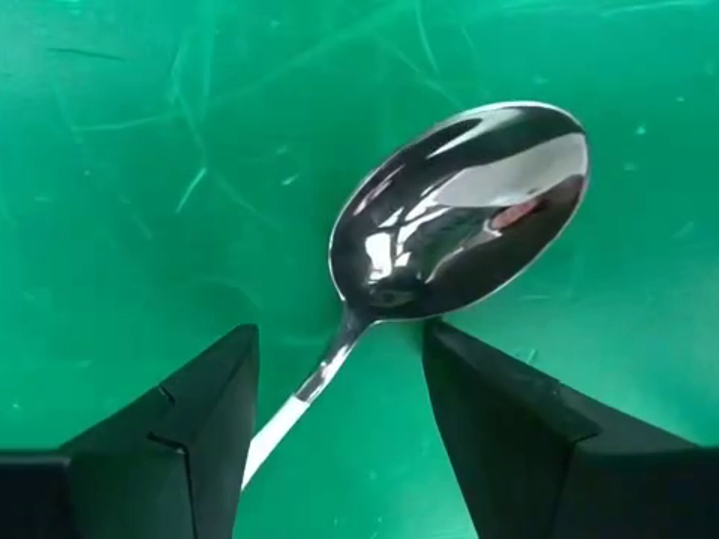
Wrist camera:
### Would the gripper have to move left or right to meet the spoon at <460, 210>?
right

